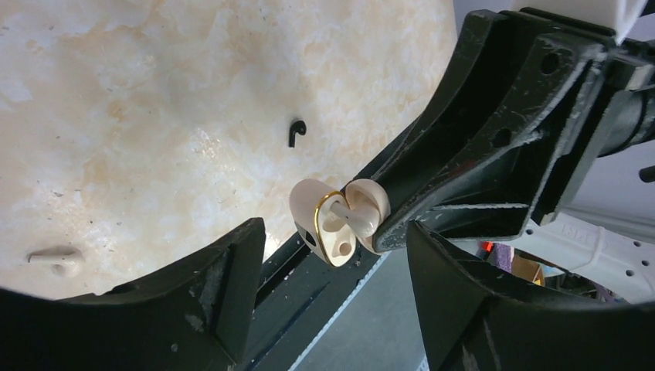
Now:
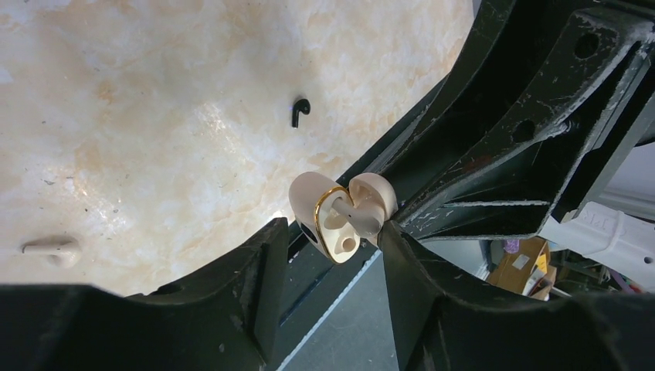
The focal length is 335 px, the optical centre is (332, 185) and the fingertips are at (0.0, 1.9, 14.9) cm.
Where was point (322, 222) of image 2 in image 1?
[321, 225]
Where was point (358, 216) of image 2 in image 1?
[355, 217]
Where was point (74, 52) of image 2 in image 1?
[90, 74]
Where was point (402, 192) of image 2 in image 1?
[392, 199]
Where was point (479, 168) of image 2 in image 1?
[463, 172]
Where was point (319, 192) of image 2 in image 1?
[317, 196]
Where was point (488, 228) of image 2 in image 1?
[474, 231]
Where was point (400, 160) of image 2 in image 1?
[392, 168]
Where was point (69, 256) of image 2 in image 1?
[73, 266]
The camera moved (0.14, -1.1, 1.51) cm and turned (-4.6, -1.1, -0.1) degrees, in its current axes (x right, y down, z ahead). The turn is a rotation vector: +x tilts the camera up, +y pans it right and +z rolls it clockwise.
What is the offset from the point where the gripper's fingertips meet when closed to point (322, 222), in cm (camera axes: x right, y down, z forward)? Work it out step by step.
In image 1: (321, 225)
Lens distortion: small
With the camera's turn undone = (321, 225) rotated by (4.6, 1.1, 0.1) degrees = (327, 198)
Parallax in y = 198 - 222 = -24 px
Pixels from centre = 198 - 185 = 13 px
Depth = (focal length × move down - pixels from centre × move ahead) / parallax = (335 × (-1.1) - 13 × 1.51) / (-24) = (-368.5 - 19.63) / (-24) = -388.13 / (-24) = 16.2 cm
Right of the camera = (x - centre x) × depth / focal length = (322 - 332) × 16.2 / 335 = -0.5 cm
Down from the camera = (y - centre y) × depth / focal length = (222 - 185) × 16.2 / 335 = 1.8 cm
From the fingertips = (right, down, depth) - fingertips = (-0.5, 1.8, 16.2) - (0.0, 1.9, 14.9) = (-0.5, -0.1, 1.3) cm
Between the fingers? maybe
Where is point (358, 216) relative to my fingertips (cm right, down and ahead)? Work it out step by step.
In image 1: (355, 217)
Lens distortion: small
With the camera's turn undone = (355, 217) rotated by (4.6, 1.1, 0.1) degrees = (361, 190)
Parallax in y = 190 - 216 = -26 px
Pixels from centre = 190 - 185 = 5 px
Depth = (focal length × move down - pixels from centre × move ahead) / parallax = (335 × (-1.1) - 5 × 1.51) / (-26) = (-368.5 - 7.55) / (-26) = -376.05 / (-26) = 14.5 cm
Right of the camera = (x - centre x) × depth / focal length = (358 - 332) × 14.5 / 335 = 1.1 cm
Down from the camera = (y - centre y) × depth / focal length = (216 - 185) × 14.5 / 335 = 1.3 cm
From the fingertips = (right, down, depth) - fingertips = (1.1, 1.3, 14.5) - (0.0, 1.9, 14.9) = (1.1, -0.6, -0.4) cm
Between the fingers? yes
